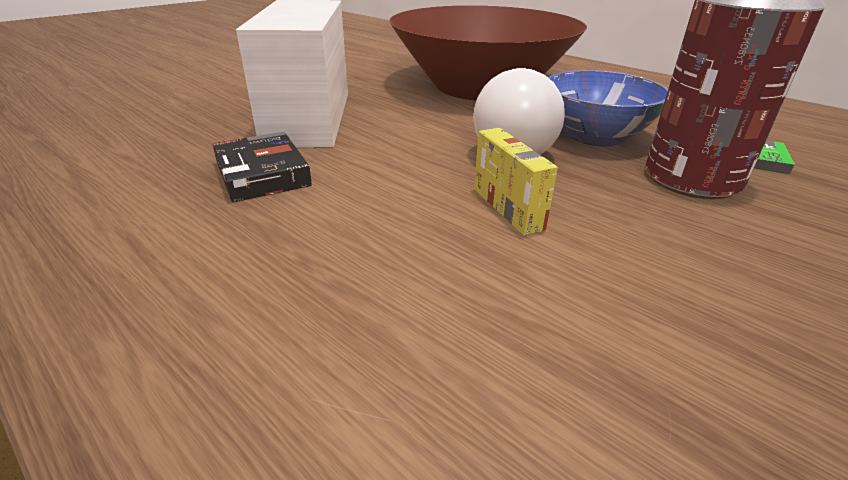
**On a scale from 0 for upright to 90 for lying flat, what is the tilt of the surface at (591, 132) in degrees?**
38

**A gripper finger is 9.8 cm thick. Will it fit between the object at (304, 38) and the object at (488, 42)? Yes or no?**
no

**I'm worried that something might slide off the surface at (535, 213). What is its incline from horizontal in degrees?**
90

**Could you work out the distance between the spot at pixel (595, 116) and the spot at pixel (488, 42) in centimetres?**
11.7

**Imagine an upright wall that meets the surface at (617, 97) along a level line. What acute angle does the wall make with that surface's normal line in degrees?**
60

